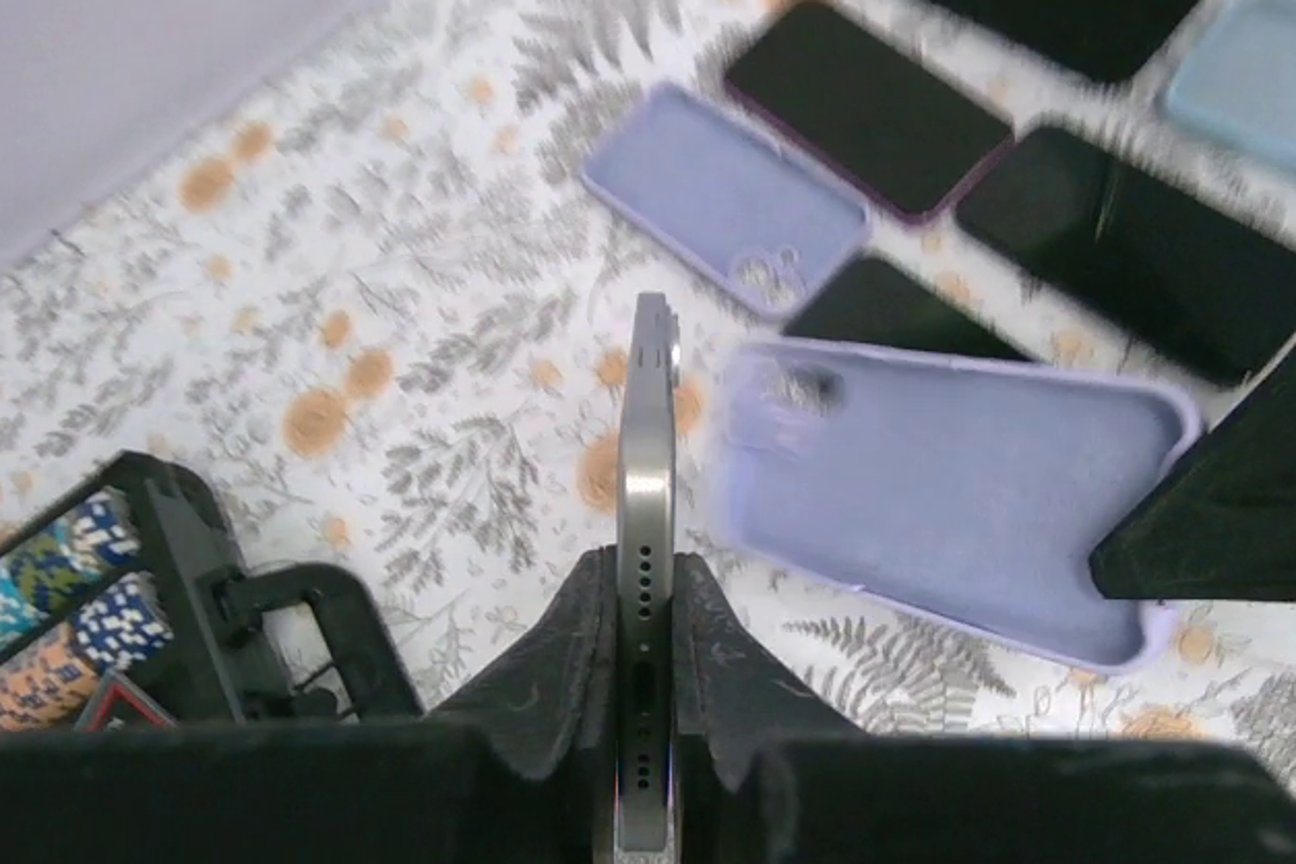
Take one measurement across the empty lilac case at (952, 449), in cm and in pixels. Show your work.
True size ≈ 7.3 cm
Endpoints: (930, 616), (965, 358)
Apparent size = √((965 - 930)² + (616 - 358)²) = 260 px
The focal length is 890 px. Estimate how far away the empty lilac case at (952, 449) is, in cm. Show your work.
Depth = focal length × true size / apparent size = 890 × 7.3 / 260 = 25.0 cm
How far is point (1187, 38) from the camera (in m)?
0.413
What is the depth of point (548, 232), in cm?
48.2
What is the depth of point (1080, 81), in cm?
42.2
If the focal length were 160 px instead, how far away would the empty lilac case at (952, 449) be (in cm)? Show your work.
Depth = focal length × true size / apparent size = 160 × 7.3 / 260 = 4.5 cm
